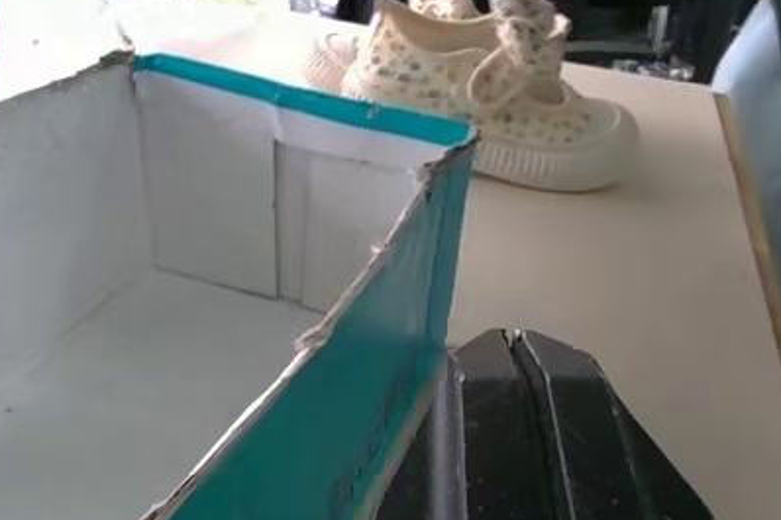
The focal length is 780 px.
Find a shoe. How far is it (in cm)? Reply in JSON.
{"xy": [489, 71], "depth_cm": 41.2}
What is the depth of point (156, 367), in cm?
26.0
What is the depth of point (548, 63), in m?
0.424
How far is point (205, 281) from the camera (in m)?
0.303
